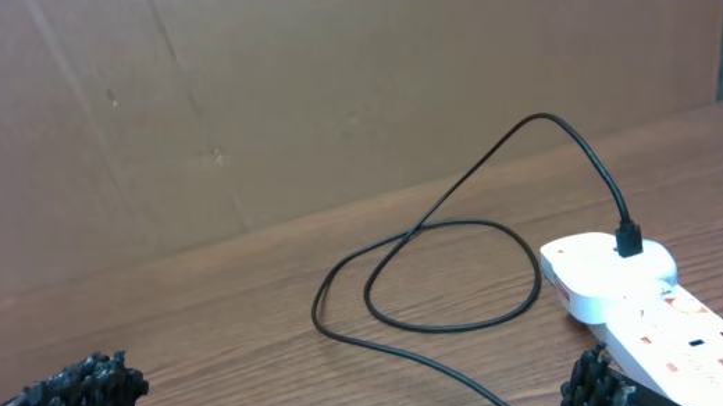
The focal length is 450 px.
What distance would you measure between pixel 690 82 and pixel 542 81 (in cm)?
19.9

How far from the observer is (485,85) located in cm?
59.0

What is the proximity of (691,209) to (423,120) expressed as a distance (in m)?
0.311

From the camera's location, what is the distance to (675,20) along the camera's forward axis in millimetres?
570

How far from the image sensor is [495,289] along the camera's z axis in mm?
394

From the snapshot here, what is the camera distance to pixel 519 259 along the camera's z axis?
16.68 inches

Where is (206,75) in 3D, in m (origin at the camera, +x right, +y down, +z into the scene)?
(-0.195, -0.160, 0.566)

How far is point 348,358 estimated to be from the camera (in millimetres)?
367

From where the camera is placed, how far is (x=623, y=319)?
28.9 cm

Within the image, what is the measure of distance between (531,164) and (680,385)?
386mm

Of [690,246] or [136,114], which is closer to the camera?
[690,246]

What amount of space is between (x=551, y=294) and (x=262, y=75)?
418 millimetres

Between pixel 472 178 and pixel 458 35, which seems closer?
pixel 458 35

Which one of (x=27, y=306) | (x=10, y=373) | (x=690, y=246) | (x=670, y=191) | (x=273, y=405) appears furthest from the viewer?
(x=27, y=306)

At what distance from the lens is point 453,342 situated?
35.1 cm

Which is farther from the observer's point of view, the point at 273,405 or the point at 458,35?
the point at 458,35

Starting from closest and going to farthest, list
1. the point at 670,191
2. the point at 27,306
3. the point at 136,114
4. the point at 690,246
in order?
the point at 690,246, the point at 670,191, the point at 136,114, the point at 27,306

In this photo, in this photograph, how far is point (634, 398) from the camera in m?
0.074

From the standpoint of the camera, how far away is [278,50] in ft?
1.836

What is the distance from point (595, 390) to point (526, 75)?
56.8 cm

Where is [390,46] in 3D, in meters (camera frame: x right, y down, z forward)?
(0.035, -0.194, 0.565)

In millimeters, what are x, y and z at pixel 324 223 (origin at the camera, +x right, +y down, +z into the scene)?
(-49, 27, 604)

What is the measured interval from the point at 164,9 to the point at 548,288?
518mm
